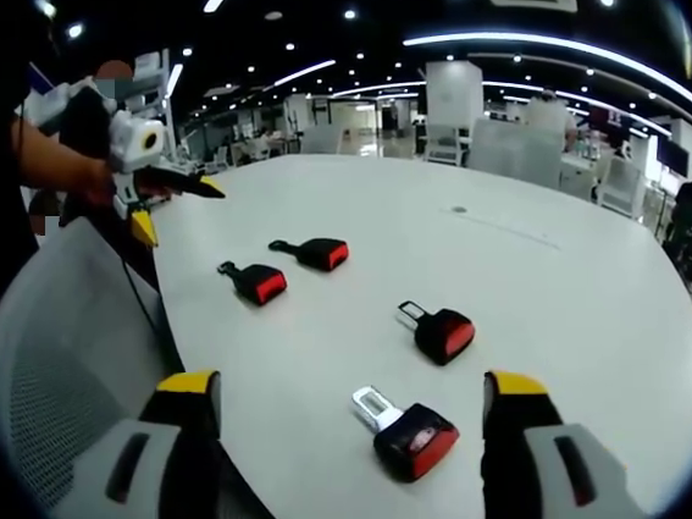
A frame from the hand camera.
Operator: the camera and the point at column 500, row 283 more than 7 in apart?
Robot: yes
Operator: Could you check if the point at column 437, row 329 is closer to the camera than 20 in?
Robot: yes
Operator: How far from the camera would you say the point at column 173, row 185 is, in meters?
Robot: Roughly 0.288 m from the viewpoint.
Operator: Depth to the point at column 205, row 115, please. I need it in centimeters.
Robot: Depth: 498.5 cm.
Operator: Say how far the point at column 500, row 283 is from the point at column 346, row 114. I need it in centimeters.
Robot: roughly 651.6 cm
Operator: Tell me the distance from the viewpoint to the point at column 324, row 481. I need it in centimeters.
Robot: I'd say 13.1 cm.
